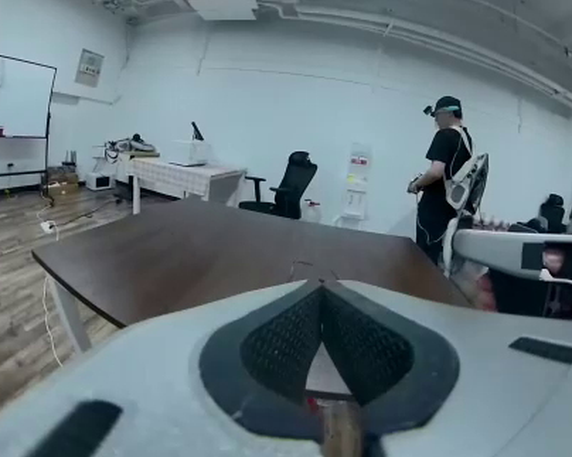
Q1. Along the viewing direction, how far away is pixel (288, 140) (meters)?
A1. 2.63 metres

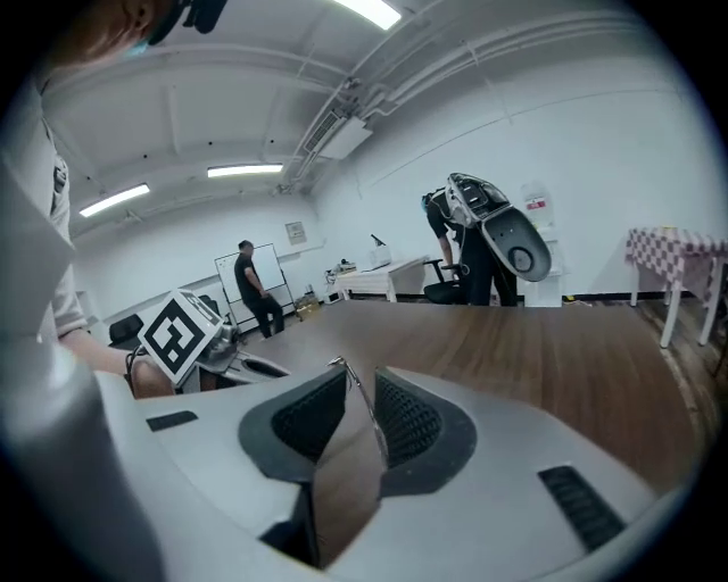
Q2. Along the viewing direction, how far away is pixel (304, 167) (meters)?
A2. 3.03 metres

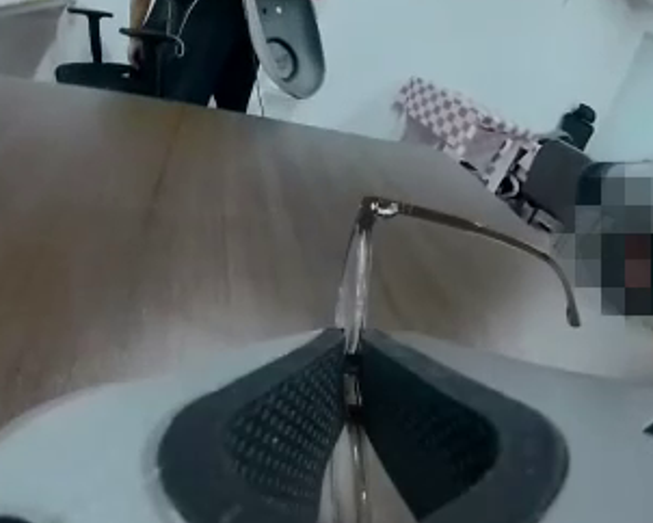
Q3. Along the viewing direction, how far away is pixel (174, 117) (meters)?
A3. 0.45 metres

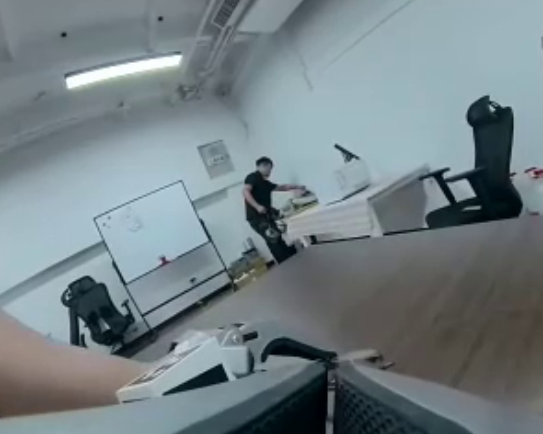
Q4. Along the viewing direction, how far away is pixel (439, 177) (meters)?
A4. 1.74 metres

